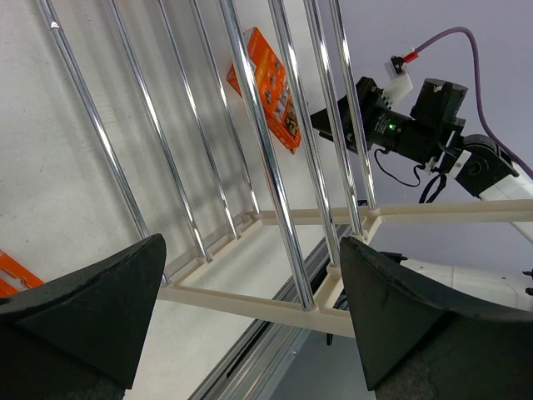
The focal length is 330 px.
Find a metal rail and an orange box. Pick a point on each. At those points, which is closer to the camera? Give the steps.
Metal rail: pixel (52, 21), depth ≈ 26.1 cm
Orange box: pixel (269, 70), depth ≈ 49.8 cm
Depths: 26.1 < 49.8
Answer: metal rail
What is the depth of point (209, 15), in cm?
43.4
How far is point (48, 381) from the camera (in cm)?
7.2
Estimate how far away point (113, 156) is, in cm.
29.5
